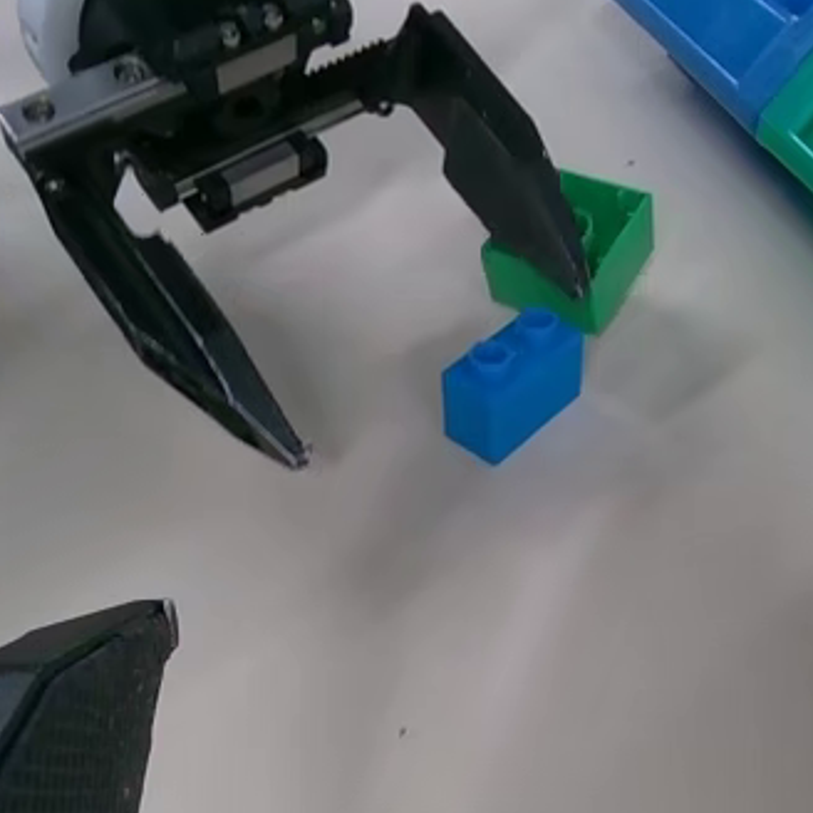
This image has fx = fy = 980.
Regarding the picture, is the green block near (610, 214) down or up from the small blue brick near (516, 377)?
Up

is a 0.02 meters opening between the fingers too small for the small blue brick near (516, 377)?
Yes

To get the green block near (610, 214) to the horizontal middle of the wrist-camera image, which way does it need to be moved sideways?
Left

